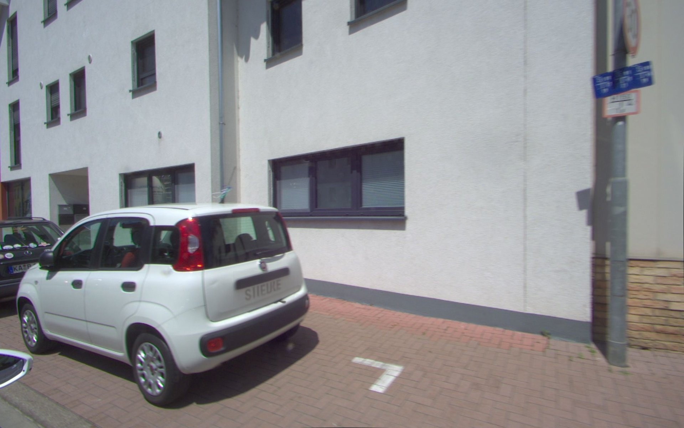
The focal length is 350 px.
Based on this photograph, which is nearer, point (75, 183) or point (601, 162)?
point (601, 162)

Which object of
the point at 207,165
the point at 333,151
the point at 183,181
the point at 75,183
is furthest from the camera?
the point at 75,183

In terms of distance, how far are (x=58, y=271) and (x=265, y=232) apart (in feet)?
6.75

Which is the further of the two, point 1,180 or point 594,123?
point 1,180

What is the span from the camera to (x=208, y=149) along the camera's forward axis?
6773 millimetres

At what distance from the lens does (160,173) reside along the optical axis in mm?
7940

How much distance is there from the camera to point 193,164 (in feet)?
23.5

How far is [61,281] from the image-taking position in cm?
340

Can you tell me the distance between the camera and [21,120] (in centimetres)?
1242

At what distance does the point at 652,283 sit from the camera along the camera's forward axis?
11.1 feet

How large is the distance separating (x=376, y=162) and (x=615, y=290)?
3303 millimetres

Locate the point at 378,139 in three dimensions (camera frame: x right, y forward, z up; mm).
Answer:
(515, 5065, 1126)

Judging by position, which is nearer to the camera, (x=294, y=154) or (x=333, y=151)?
(x=333, y=151)

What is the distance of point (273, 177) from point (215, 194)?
3.89 feet

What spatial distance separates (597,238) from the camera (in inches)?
142

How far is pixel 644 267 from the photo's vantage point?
3.40 m

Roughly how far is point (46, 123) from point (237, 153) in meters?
8.03

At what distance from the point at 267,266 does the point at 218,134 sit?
15.1ft

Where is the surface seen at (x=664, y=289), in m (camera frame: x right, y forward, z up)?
(3.08, 3.34, -0.63)

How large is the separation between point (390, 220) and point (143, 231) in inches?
118

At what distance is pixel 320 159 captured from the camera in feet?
19.9

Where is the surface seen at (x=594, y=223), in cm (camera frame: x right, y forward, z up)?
(256, 355, -3)

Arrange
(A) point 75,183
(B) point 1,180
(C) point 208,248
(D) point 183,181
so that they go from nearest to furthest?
(C) point 208,248
(D) point 183,181
(A) point 75,183
(B) point 1,180
